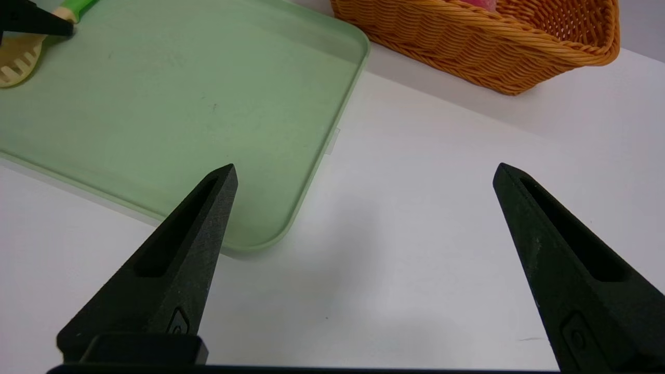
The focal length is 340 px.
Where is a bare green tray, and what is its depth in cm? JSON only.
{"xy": [188, 87], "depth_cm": 30.6}
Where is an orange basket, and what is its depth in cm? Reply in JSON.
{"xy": [506, 48], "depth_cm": 30.1}
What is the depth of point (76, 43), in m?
0.31
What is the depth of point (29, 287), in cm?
21.7
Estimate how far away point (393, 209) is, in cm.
28.1
